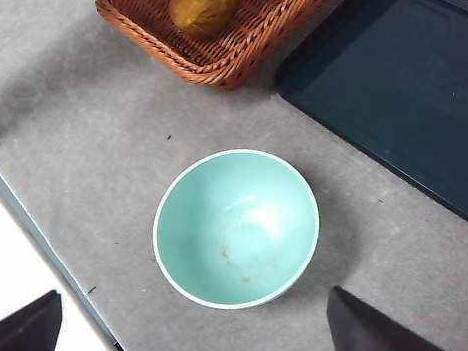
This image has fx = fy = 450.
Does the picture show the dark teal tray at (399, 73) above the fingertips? Yes.
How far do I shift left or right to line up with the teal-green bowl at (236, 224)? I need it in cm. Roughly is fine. The left-right offset of the teal-green bowl at (236, 224) with respect to the end effector is 3 cm right.
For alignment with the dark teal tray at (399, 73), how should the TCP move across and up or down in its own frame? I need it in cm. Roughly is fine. To center the dark teal tray at (399, 73) on the tool axis, the gripper moves 17 cm right and 3 cm up.
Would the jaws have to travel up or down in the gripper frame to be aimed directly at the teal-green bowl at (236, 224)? In the gripper's own frame, pointing straight at the teal-green bowl at (236, 224) requires the gripper to move down.
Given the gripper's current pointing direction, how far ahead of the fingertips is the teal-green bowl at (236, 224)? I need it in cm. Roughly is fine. The forward distance from the fingertips along the approach axis to the teal-green bowl at (236, 224) is 23 cm.
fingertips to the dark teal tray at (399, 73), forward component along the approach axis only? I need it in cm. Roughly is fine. To be level with the dark teal tray at (399, 73), the gripper must still advance 29 cm.
